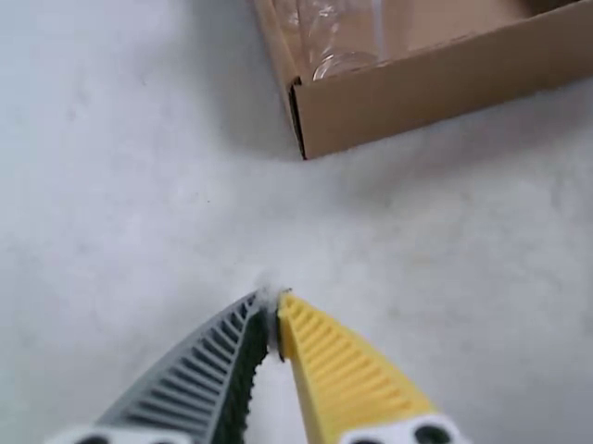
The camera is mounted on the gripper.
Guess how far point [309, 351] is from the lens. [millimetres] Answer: 104 mm.
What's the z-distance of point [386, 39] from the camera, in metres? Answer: 0.210 m.
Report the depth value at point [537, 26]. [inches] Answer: 5.7 in.
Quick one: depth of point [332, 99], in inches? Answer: 5.9 in.
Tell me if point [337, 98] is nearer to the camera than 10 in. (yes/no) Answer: Yes.
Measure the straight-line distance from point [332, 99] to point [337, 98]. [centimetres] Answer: 0.2 cm.
